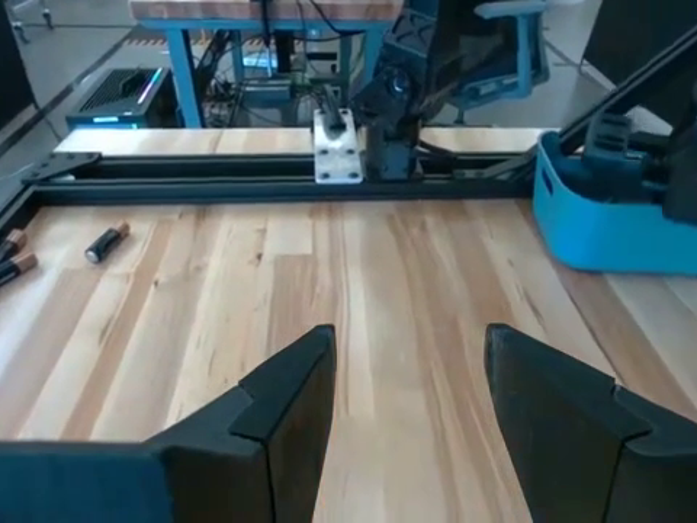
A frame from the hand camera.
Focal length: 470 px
lateral correction for the black-and-copper battery at (9, 269): Left
fingertips to the black-and-copper battery at (9, 269) along approach axis: 0.265 meters
sideways offset of the small copper-tipped dark cylindrical battery at (105, 244) from fingertips: 0.253 meters left
the small copper-tipped dark cylindrical battery at (105, 244) approach depth from the gripper tips: 0.302 meters
